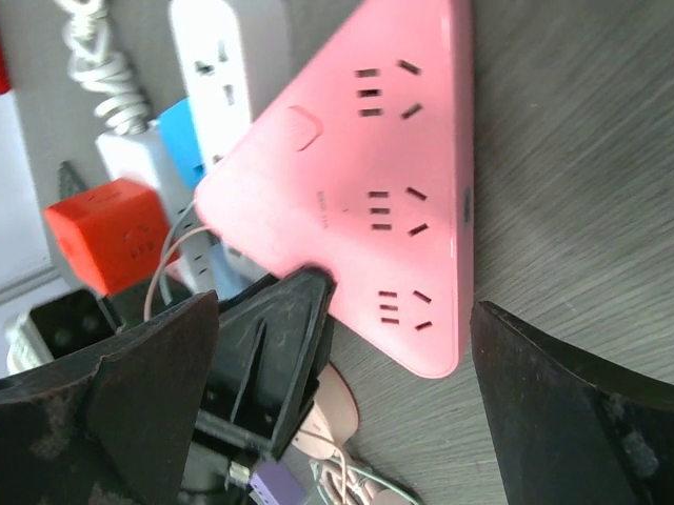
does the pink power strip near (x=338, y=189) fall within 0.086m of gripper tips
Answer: Yes.
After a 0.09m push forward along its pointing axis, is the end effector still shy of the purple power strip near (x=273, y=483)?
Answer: No.
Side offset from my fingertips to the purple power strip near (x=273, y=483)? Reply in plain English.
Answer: From here, 0.086m to the left.
